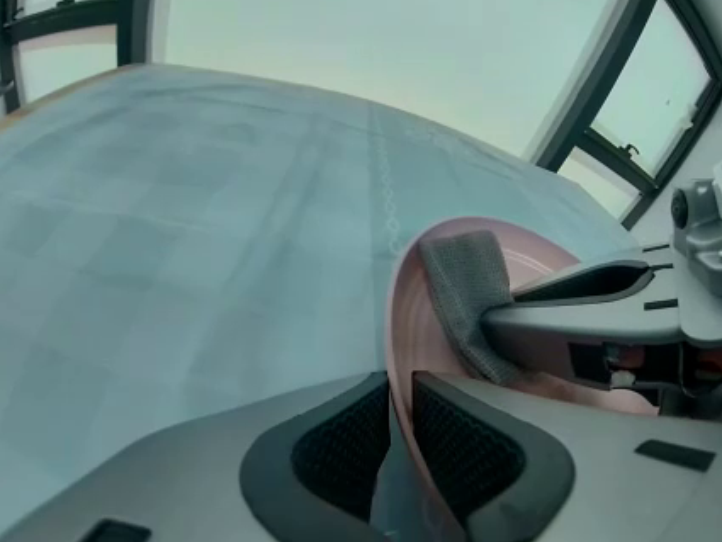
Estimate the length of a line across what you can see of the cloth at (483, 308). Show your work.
Physical span ≈ 4.7 cm
Edge pixels: (439, 319), (513, 301)
Span in the image = √((513 − 439)² + (319 − 301)²) = 76 px
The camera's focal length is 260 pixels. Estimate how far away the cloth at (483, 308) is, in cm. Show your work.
Depth = focal length × physical span ÷ span in the image = 260 × 4.7 ÷ 76 = 16.1 cm
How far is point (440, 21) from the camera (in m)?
0.665
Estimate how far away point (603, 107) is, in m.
0.851
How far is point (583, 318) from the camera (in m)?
0.093
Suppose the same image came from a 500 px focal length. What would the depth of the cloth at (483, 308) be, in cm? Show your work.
Depth = focal length × physical span ÷ span in the image = 500 × 4.7 ÷ 76 = 30.9 cm
